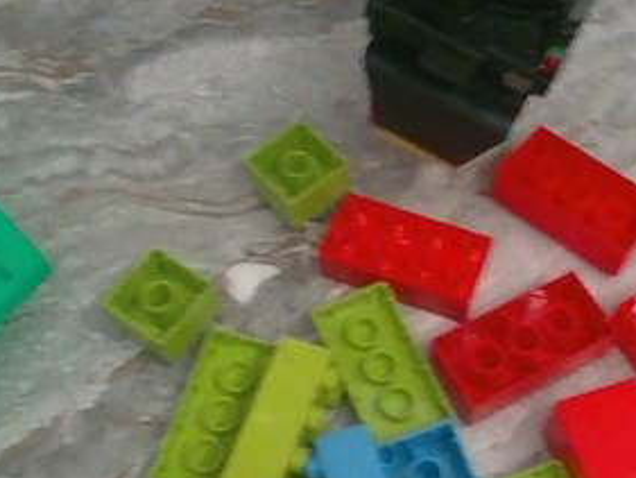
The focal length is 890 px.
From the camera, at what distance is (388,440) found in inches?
12.57

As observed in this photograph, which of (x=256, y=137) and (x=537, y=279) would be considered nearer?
(x=537, y=279)

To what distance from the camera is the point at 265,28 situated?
0.447 m

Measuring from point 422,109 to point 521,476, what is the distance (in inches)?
5.39

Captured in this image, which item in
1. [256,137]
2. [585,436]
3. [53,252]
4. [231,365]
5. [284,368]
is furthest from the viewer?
[256,137]

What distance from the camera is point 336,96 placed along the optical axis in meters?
0.421

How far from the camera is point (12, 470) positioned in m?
0.337

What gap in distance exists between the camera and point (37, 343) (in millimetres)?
365

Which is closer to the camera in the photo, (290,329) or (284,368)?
(284,368)

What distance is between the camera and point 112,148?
16.34 inches

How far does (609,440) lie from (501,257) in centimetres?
10.1

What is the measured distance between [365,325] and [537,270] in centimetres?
7.7

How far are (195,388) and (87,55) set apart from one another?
0.192 metres

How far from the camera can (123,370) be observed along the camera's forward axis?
35.5cm

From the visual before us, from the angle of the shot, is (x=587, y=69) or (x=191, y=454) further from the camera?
(x=587, y=69)

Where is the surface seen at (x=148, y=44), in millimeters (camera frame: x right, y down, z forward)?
(-81, -94, 447)

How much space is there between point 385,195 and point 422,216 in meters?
0.034

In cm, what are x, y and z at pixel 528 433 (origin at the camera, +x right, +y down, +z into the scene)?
(8.0, 7.4, 32.6)

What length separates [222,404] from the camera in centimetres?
33.4

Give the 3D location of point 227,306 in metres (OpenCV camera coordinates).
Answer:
(-0.036, 0.028, 0.366)

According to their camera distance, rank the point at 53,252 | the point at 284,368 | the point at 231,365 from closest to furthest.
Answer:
the point at 284,368 < the point at 231,365 < the point at 53,252

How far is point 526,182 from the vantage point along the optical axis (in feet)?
1.196

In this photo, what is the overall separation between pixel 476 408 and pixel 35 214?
8.32 inches
